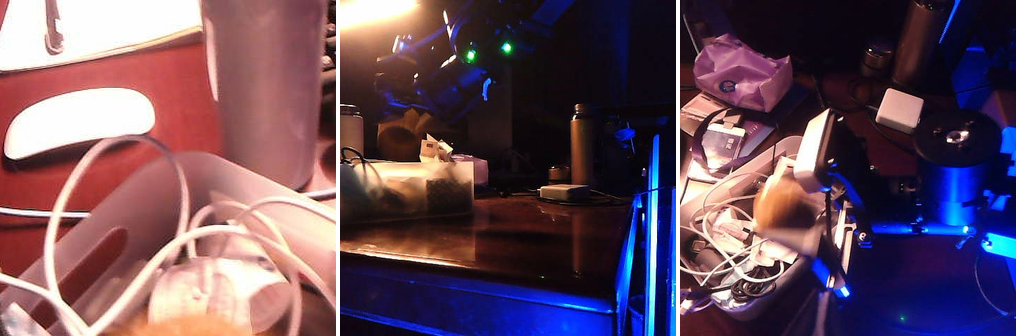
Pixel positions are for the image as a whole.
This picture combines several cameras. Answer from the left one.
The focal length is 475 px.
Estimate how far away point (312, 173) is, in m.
0.324
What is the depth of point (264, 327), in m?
0.208
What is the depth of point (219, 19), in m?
0.232
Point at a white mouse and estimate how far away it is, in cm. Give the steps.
Position in the image: (79, 120)
Edge pixels: (6, 134), (151, 104)
Size in pixels = sqrt((151 - 6)^2 + (134 - 104)^2) = 148 px
True size: about 11.4 cm
Depth = focal length * true size / size in pixels = 475 * 11.4 / 148 = 36.6 cm
